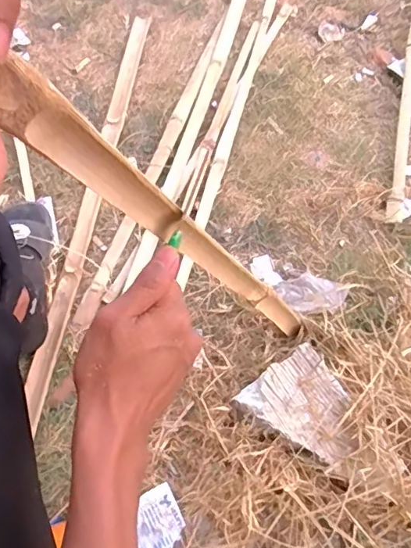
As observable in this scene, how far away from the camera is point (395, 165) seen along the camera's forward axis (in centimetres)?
90.4

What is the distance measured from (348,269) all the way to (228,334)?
8.98 inches

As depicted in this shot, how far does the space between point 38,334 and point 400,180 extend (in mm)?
664

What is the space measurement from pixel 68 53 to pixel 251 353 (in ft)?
2.428

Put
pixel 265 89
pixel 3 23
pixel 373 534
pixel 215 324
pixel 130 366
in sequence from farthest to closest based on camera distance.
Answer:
pixel 265 89, pixel 215 324, pixel 373 534, pixel 130 366, pixel 3 23

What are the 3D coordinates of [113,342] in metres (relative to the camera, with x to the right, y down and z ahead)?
(-0.056, 0.041, 0.296)

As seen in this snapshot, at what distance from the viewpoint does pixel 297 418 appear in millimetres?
633

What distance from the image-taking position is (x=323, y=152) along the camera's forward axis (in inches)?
36.32

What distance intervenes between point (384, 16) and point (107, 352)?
1106 mm

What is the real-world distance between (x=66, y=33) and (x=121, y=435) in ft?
3.276

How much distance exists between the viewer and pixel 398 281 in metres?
0.788

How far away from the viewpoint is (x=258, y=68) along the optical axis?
1.004 metres

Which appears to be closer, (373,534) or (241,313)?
(373,534)

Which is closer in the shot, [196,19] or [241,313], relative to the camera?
[241,313]

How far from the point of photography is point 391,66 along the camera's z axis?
1.032 metres

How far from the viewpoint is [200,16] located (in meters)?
1.078

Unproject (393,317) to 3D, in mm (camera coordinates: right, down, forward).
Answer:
(286, 67, 748)

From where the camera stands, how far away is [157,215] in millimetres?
322

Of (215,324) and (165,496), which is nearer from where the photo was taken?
(165,496)

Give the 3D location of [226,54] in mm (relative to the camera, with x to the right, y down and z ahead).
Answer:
(43, -440, 1013)

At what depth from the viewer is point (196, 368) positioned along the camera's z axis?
0.701 metres

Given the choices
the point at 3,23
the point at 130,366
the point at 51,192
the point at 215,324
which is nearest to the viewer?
the point at 3,23

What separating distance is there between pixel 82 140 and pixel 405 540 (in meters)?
0.628
